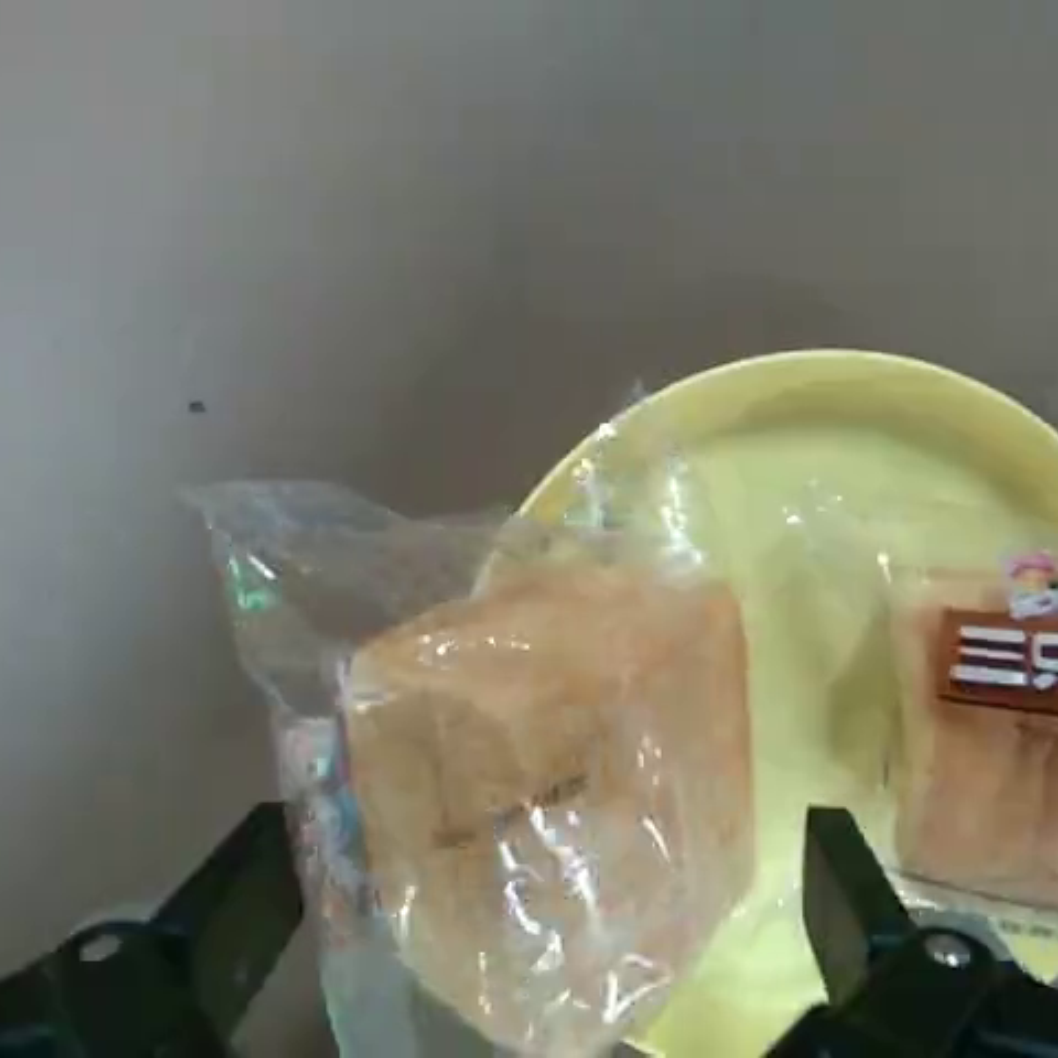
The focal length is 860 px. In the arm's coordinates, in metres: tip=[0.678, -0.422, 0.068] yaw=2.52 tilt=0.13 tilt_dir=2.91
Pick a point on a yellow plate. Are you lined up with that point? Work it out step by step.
Yellow plate: pixel (783, 428)
Going straight down, the gripper lands at: (558, 818)
Error right in the image ~ 0.061 m
Error up in the image ~ 0.073 m
Image right, in the arm's axes = (cos(yaw), sin(yaw)) = (cos(2.52), sin(2.52)) = (-0.813, 0.582)
Image up, in the arm's axes = (-sin(yaw), cos(yaw)) = (-0.582, -0.813)
Move = error right * image right + error up * image up = 0.061 * (-0.813, 0.582) + 0.073 * (-0.582, -0.813) = (-0.092, -0.024) m
Goal = tip + move = (0.678, -0.422) + (-0.092, -0.024) = (0.586, -0.446) m
Distance to move = sqrt((-0.092)**2 + (-0.024)**2) = 0.095 m
Lined up (within 0.02 m)? 0.095 >= 0.02, so no
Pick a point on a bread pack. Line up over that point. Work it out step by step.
Bread pack: pixel (547, 728)
Going straight down, the gripper lands at: (558, 818)
Error right in the image ~ -0.002 m
Error up in the image ~ 0.021 m
Image right, in the arm's axes = (cos(yaw), sin(yaw)) = (cos(2.52), sin(2.52)) = (-0.813, 0.582)
Image up, in the arm's axes = (-sin(yaw), cos(yaw)) = (-0.582, -0.813)
Move = error right * image right + error up * image up = -0.002 * (-0.813, 0.582) + 0.021 * (-0.582, -0.813) = (-0.011, -0.018) m
Goal = tip + move = (0.678, -0.422) + (-0.011, -0.018) = (0.667, -0.440) m
Distance to move = sqrt((-0.011)**2 + (-0.018)**2) = 0.021 m
Already lined up (within 0.02 m)? 0.021 >= 0.02, so no
